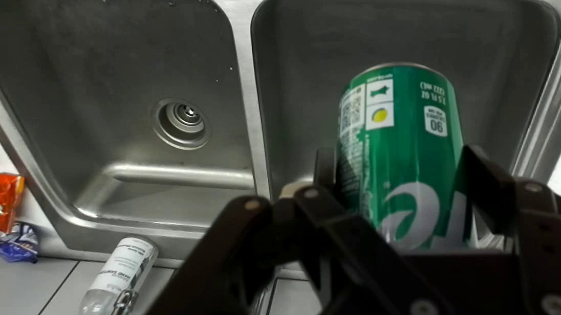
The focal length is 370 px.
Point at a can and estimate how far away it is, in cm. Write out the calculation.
Location: (410, 147)
Endpoints: (338, 159), (461, 153)
Apparent span = √((461 − 338)² + (159 − 153)²) = 123 px
Real span ≈ 4.9 cm
Distance = focal length × real span ÷ apparent span = 370 × 4.9 ÷ 123 = 14.7 cm
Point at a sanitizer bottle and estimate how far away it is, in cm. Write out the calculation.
Location: (121, 267)
Endpoints: (99, 271), (140, 290)
Apparent span = √((140 − 99)² + (290 − 271)²) = 45 px
Real span ≈ 7.4 cm
Distance = focal length × real span ÷ apparent span = 370 × 7.4 ÷ 45 = 60.8 cm
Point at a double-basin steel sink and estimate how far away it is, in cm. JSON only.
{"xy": [244, 74], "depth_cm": 48.2}
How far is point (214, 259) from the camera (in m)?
0.09
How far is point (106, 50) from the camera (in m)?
0.63
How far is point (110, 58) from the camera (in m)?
0.63
